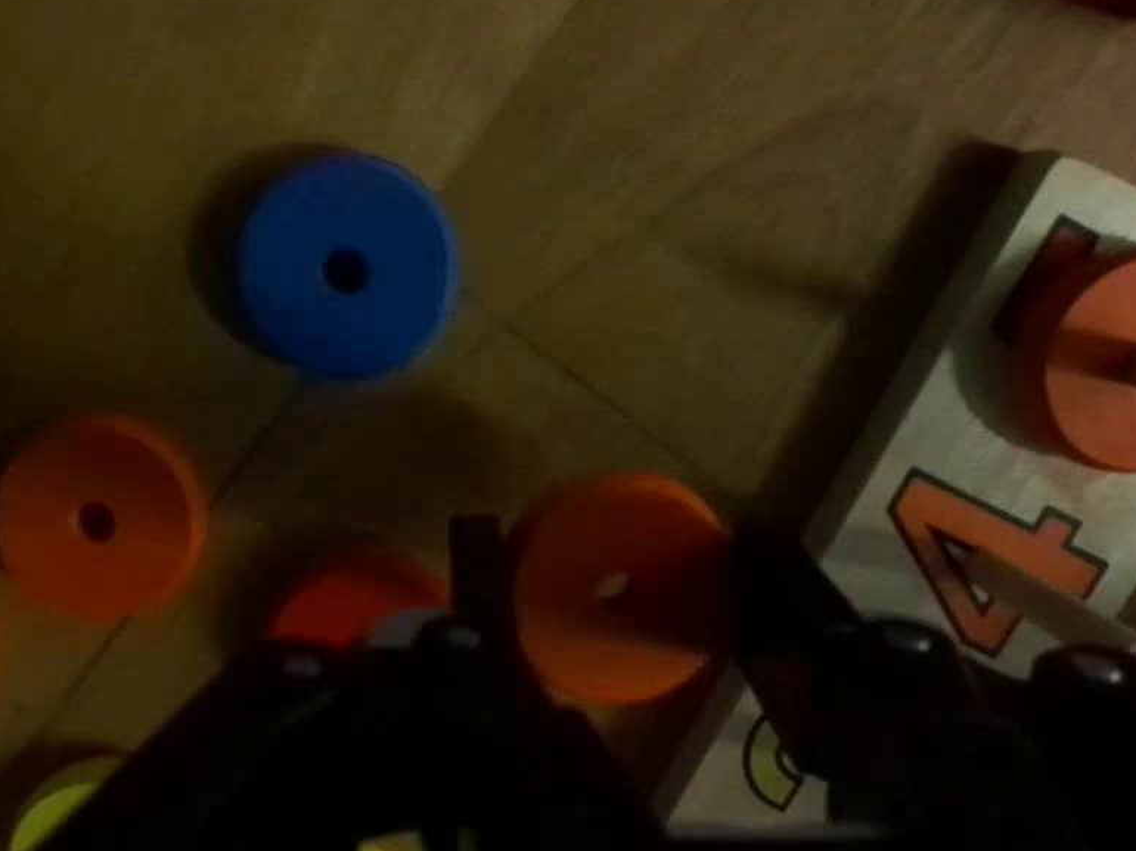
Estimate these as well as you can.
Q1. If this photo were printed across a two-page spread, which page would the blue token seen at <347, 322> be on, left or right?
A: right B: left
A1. B

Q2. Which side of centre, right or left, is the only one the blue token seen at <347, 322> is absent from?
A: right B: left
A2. A

